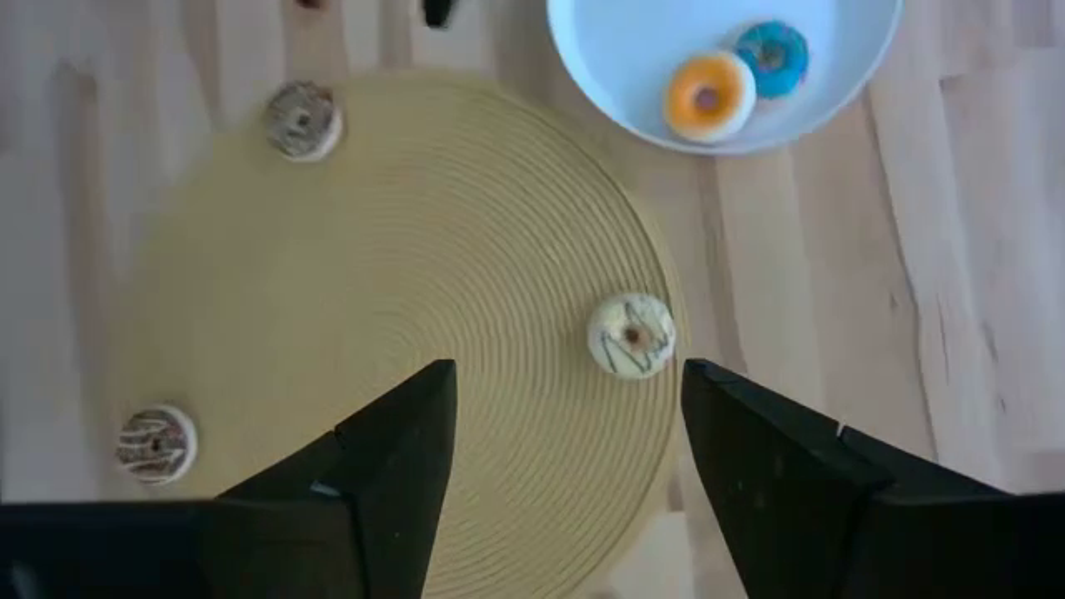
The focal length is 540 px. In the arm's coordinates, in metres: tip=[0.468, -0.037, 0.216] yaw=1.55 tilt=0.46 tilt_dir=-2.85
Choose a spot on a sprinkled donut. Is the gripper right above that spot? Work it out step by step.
Sprinkled donut: at (711, 97)
Going straight down, the gripper lands at: (601, 356)
Error right in the picture: about 0.062 m
Error up in the picture: about 0.143 m
Picture right, in the arm's axes = (cos(yaw), sin(yaw)) = (cos(1.55), sin(1.55)) = (0.021, 1.000)
Picture up, in the arm's axes = (-sin(yaw), cos(yaw)) = (-1.000, 0.021)
Move = error right * picture right + error up * picture up = 0.062 * (0.021, 1.000) + 0.143 * (-1.000, 0.021) = (-0.142, 0.065) m
Goal = tip + move = (0.468, -0.037) + (-0.142, 0.065) = (0.326, 0.028) m
Length of the move = sqrt((-0.142)^2 + 0.065^2) = 0.156 m
Lined up (within 0.02 m)? 0.156 >= 0.02, so no
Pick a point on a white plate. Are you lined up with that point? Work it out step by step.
White plate: at (626, 40)
Going straight down, the gripper lands at: (601, 356)
Error right in the picture: about 0.016 m
Error up in the picture: about 0.190 m
Picture right, in the arm's axes = (cos(yaw), sin(yaw)) = (cos(1.55), sin(1.55)) = (0.021, 1.000)
Picture up, in the arm's axes = (-sin(yaw), cos(yaw)) = (-1.000, 0.021)
Move = error right * picture right + error up * picture up = 0.016 * (0.021, 1.000) + 0.190 * (-1.000, 0.021) = (-0.190, 0.020) m
Goal = tip + move = (0.468, -0.037) + (-0.190, 0.020) = (0.278, -0.017) m
Length of the move = sqrt((-0.190)^2 + 0.020^2) = 0.191 m
Lined up (within 0.02 m)? 0.191 >= 0.02, so no
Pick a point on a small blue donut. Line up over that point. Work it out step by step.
Small blue donut: at (771, 47)
Going straight down, the gripper lands at: (601, 356)
Error right in the picture: about 0.096 m
Error up in the picture: about 0.174 m
Picture right, in the arm's axes = (cos(yaw), sin(yaw)) = (cos(1.55), sin(1.55)) = (0.021, 1.000)
Picture up, in the arm's axes = (-sin(yaw), cos(yaw)) = (-1.000, 0.021)
Move = error right * picture right + error up * picture up = 0.096 * (0.021, 1.000) + 0.174 * (-1.000, 0.021) = (-0.172, 0.100) m
Goal = tip + move = (0.468, -0.037) + (-0.172, 0.100) = (0.296, 0.063) m
Length of the move = sqrt((-0.172)^2 + 0.100^2) = 0.199 m
Already lined up (within 0.02 m)? 0.199 >= 0.02, so no
